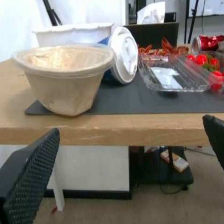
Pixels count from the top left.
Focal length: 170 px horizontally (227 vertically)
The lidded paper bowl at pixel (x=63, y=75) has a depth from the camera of 19 cm.
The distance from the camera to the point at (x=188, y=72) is 33 cm.
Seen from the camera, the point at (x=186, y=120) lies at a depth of 22 cm.
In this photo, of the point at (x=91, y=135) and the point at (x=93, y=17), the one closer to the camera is the point at (x=91, y=135).
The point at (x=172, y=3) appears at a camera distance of 238 cm.
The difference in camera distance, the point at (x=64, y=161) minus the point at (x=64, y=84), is 84 cm.
